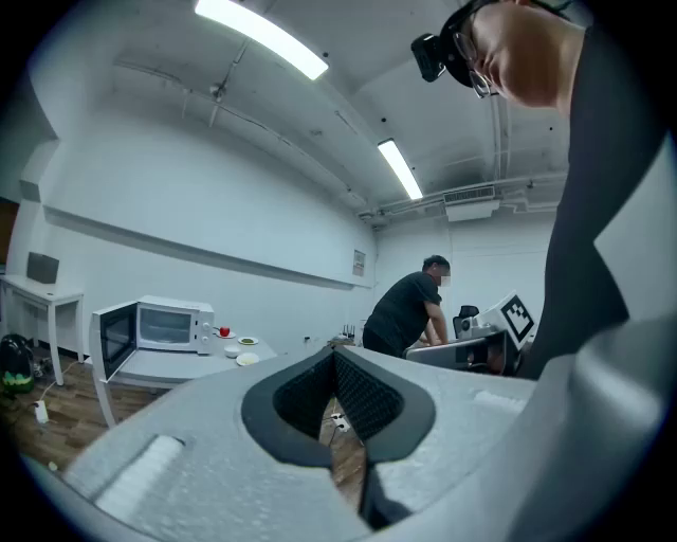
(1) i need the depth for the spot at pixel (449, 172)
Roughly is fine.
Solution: I'd estimate 7 ft.
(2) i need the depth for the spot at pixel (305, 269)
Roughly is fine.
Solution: I'd estimate 8 ft.
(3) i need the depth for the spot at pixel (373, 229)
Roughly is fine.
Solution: I'd estimate 13 ft.
